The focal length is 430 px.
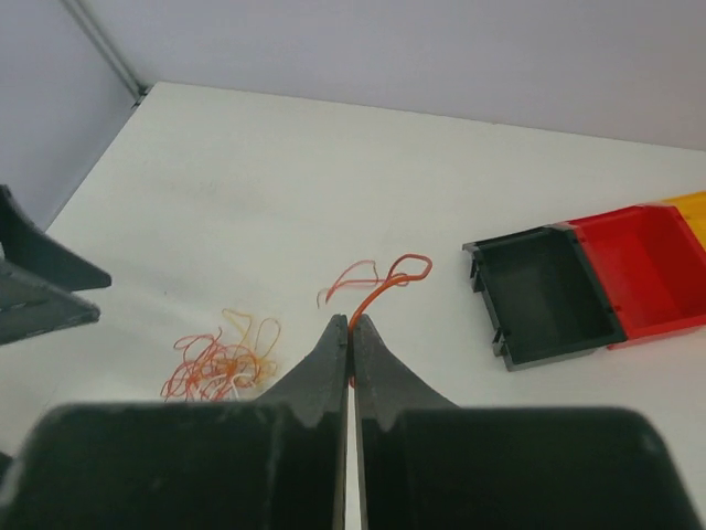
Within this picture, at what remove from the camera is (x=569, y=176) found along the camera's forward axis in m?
0.63

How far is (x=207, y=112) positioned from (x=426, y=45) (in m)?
0.44

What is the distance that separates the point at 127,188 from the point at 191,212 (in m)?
0.15

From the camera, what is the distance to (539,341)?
52.1 cm

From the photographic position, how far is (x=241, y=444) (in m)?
0.03

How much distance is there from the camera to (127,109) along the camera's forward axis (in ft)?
3.08

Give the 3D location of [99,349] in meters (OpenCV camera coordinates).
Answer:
(-0.369, 0.114, 0.618)

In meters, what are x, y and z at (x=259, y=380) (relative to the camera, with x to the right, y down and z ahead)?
(-0.123, 0.142, 0.559)

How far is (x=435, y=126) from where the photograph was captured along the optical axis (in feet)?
2.34

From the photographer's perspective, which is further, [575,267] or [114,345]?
[114,345]

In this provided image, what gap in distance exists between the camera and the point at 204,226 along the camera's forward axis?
0.69 meters

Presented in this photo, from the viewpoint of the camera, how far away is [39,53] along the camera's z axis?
2.439 feet

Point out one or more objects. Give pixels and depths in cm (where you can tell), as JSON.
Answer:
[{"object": "single orange strand", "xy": [392, 278]}, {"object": "yellow bin", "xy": [695, 210]}, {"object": "red bin", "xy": [645, 271], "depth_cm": 53.9}]

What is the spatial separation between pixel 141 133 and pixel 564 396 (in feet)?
2.77

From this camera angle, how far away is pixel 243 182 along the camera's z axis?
2.380 ft

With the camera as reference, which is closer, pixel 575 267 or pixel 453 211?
pixel 575 267

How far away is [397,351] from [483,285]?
137mm

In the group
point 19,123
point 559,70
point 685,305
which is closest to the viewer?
point 685,305
